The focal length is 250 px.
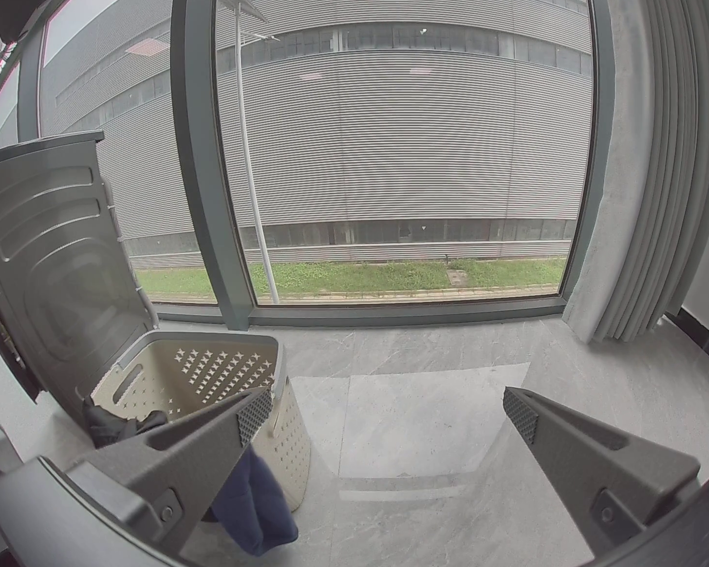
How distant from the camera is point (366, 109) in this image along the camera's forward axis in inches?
27.98

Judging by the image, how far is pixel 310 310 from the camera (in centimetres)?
107.9

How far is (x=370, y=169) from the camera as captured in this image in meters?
0.809

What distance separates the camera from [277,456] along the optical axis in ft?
1.226

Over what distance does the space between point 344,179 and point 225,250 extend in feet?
1.679

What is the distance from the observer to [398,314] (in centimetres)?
101.0

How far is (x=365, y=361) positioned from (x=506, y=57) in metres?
1.167

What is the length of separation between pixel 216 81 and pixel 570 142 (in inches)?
52.47

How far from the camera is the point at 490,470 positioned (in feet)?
1.588

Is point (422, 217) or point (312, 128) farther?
point (422, 217)

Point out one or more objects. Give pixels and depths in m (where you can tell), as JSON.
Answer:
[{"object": "grey curtain", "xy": [653, 132]}, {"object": "grey washing machine", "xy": [50, 248]}, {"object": "blue garment", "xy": [249, 501]}, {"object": "beige laundry basket", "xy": [205, 355], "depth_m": 0.528}]

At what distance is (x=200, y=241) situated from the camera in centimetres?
81.9

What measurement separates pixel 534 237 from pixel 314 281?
0.931m

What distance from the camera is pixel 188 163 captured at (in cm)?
68.6

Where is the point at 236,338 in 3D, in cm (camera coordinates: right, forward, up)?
(-24.2, 50.0, -11.4)

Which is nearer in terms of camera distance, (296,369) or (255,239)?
(296,369)

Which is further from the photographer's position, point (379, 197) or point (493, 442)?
point (379, 197)

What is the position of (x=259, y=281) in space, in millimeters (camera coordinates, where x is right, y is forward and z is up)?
(-409, 1073, 6)
